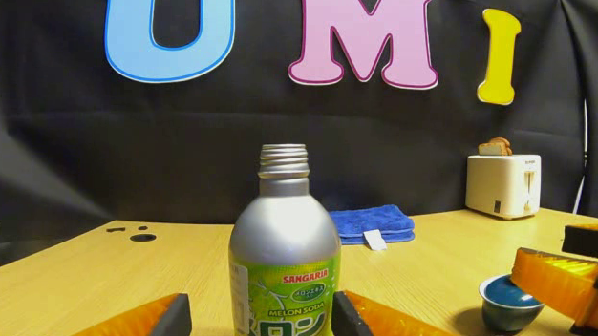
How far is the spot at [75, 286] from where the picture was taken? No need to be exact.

approximately 30 cm

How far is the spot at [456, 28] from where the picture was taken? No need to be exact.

approximately 63 cm

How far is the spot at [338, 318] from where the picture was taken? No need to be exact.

approximately 14 cm

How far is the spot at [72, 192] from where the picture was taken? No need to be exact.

approximately 58 cm

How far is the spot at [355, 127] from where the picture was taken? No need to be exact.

approximately 67 cm

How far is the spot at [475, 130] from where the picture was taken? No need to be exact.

approximately 73 cm

